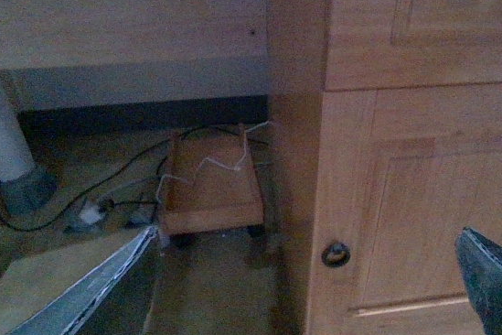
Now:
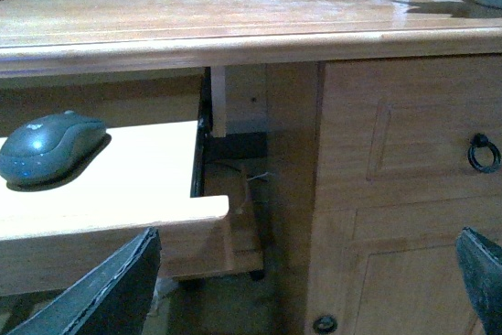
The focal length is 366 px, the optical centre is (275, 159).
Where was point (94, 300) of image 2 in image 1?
on the gripper
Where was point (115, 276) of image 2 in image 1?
on the gripper
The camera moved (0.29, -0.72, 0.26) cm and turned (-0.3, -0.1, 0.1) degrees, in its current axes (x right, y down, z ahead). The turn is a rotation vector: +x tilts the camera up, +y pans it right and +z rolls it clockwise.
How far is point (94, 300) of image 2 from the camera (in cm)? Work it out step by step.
Match in image 1: it moves with the camera, so can't triangulate
Estimated depth ≈ 7.1 cm
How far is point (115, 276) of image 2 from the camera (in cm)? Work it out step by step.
Match in image 1: it moves with the camera, so can't triangulate
Estimated depth ≈ 7.8 cm
